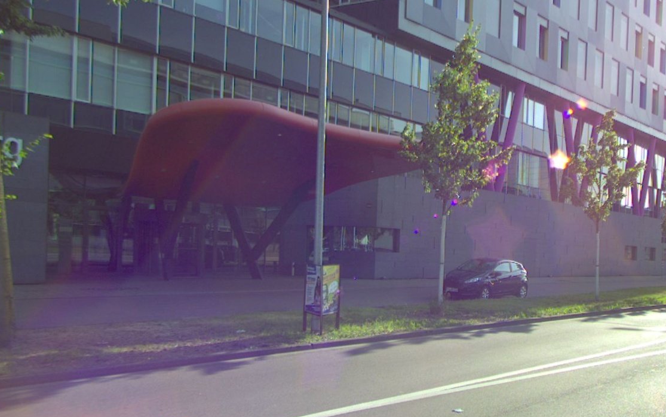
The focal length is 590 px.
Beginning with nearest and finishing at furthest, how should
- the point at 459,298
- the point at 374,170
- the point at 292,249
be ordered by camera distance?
the point at 459,298, the point at 374,170, the point at 292,249

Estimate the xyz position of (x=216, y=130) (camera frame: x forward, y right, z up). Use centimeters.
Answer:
(1848, -350, 225)

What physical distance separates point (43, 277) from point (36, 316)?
9.46m

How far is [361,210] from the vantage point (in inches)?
1105

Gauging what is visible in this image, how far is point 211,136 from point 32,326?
973 centimetres

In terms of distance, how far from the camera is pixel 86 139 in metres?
21.0

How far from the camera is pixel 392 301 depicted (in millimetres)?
17649

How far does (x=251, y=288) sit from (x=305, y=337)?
961 centimetres

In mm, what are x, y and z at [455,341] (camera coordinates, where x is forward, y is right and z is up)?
(9937, 2106, -2196)

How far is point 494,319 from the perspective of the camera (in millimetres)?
12791

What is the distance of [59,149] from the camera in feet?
68.5

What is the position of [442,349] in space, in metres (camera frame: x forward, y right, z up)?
(9.08, 1.72, -2.13)

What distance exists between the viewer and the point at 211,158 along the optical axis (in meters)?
20.9

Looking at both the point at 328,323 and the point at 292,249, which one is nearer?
the point at 328,323

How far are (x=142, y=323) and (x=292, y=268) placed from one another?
17073 mm

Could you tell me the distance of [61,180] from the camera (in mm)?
25966

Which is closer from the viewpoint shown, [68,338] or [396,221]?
[68,338]

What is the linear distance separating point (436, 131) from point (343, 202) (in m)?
14.3

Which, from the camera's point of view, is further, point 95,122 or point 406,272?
point 406,272

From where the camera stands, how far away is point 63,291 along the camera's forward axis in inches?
639

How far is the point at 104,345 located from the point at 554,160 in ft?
125

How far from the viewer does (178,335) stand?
9.77m

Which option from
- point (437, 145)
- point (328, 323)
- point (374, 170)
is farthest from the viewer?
point (374, 170)
